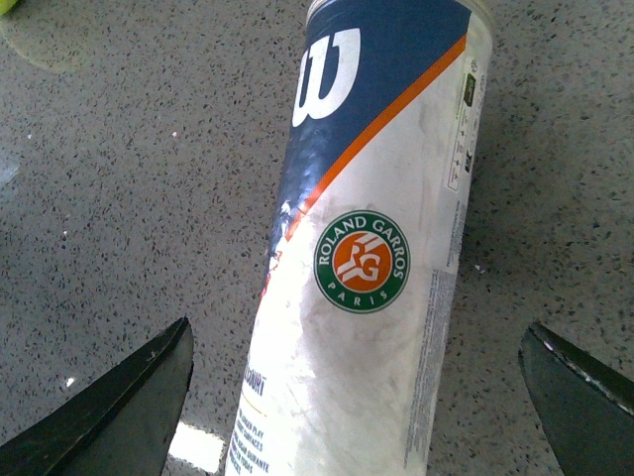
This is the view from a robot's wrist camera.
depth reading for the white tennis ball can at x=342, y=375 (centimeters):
11
